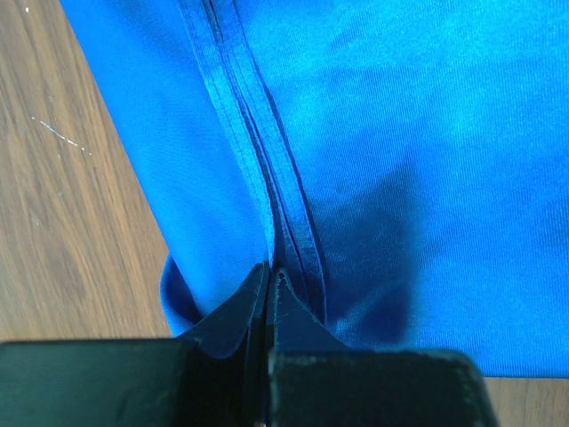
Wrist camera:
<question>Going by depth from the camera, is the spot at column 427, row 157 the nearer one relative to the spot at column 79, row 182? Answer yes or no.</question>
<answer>Yes.</answer>
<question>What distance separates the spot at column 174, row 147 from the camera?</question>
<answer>14.2 cm.</answer>
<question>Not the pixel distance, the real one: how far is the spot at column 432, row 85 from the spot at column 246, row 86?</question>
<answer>6.4 cm.</answer>
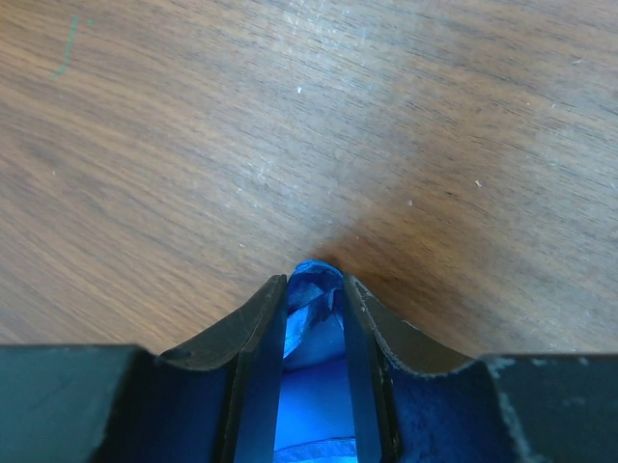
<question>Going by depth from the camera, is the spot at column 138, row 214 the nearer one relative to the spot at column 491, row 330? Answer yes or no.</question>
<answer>No.</answer>
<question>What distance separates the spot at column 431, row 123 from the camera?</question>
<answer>12.7 cm.</answer>
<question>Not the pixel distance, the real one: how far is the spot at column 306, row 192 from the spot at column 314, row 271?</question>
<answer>3.2 cm.</answer>
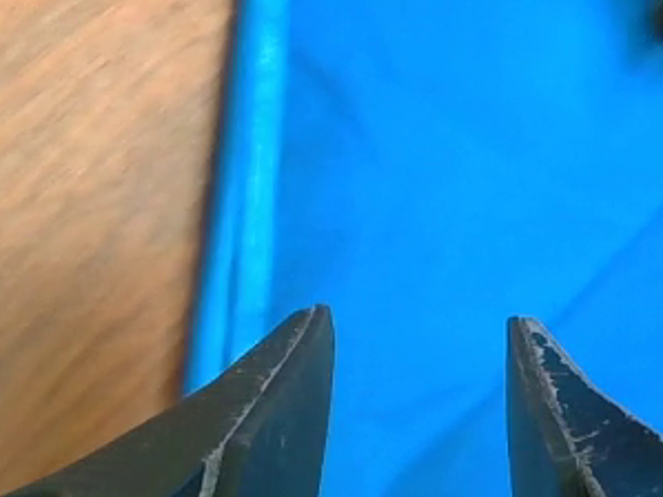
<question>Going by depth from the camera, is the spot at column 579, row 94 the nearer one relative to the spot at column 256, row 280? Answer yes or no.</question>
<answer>No.</answer>
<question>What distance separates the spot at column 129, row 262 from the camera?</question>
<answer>22.6 cm.</answer>
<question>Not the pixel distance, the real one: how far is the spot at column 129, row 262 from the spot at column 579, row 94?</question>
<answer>14.8 cm.</answer>
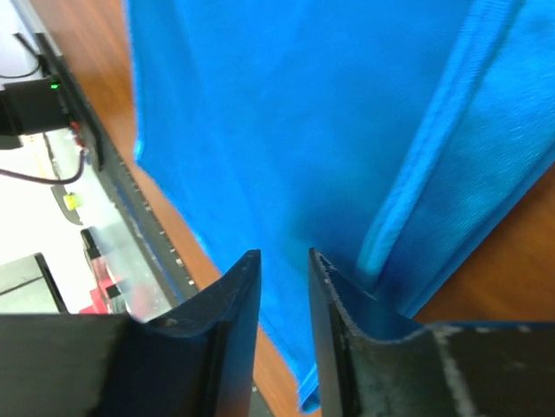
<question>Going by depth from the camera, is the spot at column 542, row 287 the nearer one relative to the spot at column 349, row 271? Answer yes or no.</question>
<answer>Yes.</answer>
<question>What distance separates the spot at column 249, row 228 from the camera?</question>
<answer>19.6 cm.</answer>
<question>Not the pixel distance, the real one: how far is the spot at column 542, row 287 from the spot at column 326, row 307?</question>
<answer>5.6 cm.</answer>
